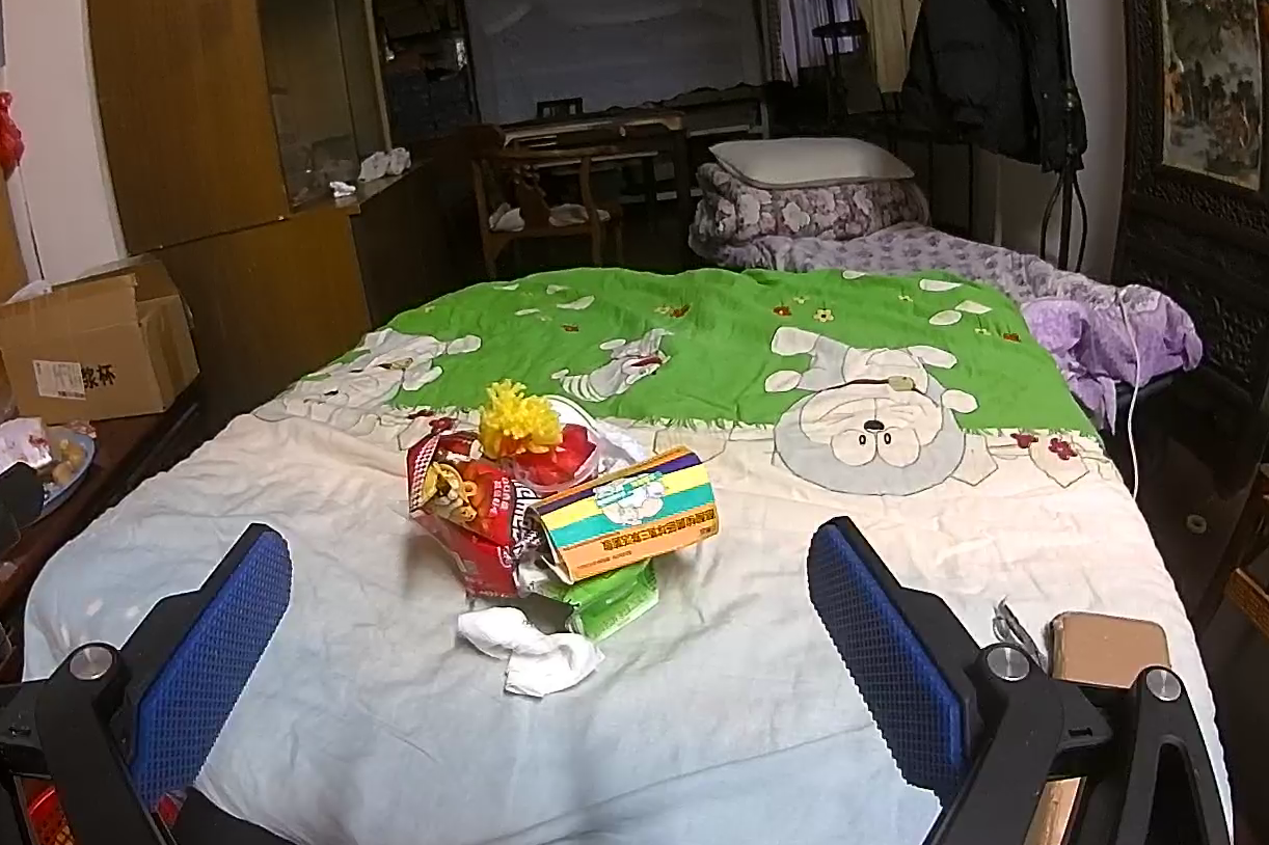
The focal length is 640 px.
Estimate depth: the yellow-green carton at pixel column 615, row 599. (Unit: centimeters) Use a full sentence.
The depth of the yellow-green carton at pixel column 615, row 599 is 34.9 cm.
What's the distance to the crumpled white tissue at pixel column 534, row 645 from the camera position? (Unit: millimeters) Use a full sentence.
The crumpled white tissue at pixel column 534, row 645 lies at roughly 324 mm from the camera.
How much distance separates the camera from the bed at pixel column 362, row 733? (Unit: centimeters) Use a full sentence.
Looking through the camera, the bed at pixel column 362, row 733 is about 29.5 cm away.
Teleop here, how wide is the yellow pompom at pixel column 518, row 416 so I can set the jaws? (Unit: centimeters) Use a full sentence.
To fit around the yellow pompom at pixel column 518, row 416, the fingers should spread 4.9 cm.
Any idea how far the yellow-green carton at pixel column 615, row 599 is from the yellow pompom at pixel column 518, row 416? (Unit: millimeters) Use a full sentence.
The yellow pompom at pixel column 518, row 416 lies at a distance from the yellow-green carton at pixel column 615, row 599 of about 124 mm.
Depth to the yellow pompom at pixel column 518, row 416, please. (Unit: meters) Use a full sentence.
The distance between the lens and the yellow pompom at pixel column 518, row 416 is 0.385 m.
